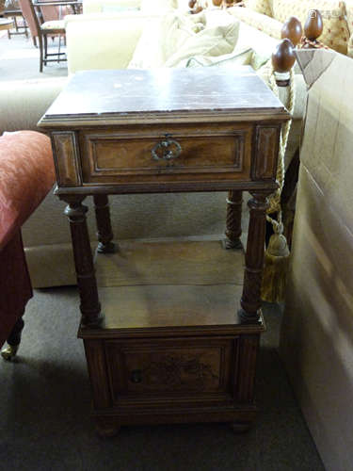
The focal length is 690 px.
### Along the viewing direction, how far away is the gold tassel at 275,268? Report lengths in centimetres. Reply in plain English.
Seen from the camera, the gold tassel at 275,268 lies at a depth of 195.7 cm.

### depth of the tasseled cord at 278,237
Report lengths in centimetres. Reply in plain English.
The tasseled cord at 278,237 sits 192.0 cm from the camera.

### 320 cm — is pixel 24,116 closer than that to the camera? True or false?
true

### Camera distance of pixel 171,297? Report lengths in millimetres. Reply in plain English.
From the viewpoint of this photo, pixel 171,297 is 1736 mm away.

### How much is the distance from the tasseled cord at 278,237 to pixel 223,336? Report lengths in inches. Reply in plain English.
The distance separating the tasseled cord at 278,237 and pixel 223,336 is roughly 15.4 in.

